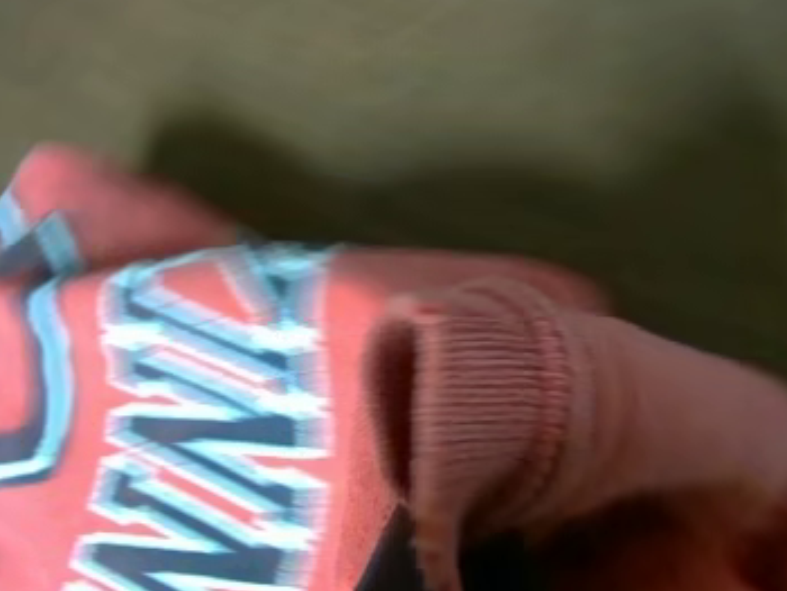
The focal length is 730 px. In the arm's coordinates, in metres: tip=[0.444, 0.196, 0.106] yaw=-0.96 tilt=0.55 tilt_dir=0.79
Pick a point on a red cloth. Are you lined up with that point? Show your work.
Red cloth: at (205, 387)
Going straight down, the gripper lands at: (487, 452)
Gap right in the image ~ -0.049 m
Gap up in the image ~ 0.020 m
Image right, in the arm's axes = (cos(yaw), sin(yaw)) = (cos(-0.96), sin(-0.96)) = (0.574, -0.819)
Image up, in the arm's axes = (-sin(yaw), cos(yaw)) = (0.819, 0.574)
Move = gap right * image right + gap up * image up = -0.049 * (0.574, -0.819) + 0.020 * (0.819, 0.574) = (-0.012, 0.052) m
New position = tip + move = (0.444, 0.196) + (-0.012, 0.052) = (0.432, 0.248) m
Distance to move = sqrt((-0.012)**2 + 0.052**2) = 0.053 m
Lined up (within 0.02 m)? 0.053 >= 0.02, so no
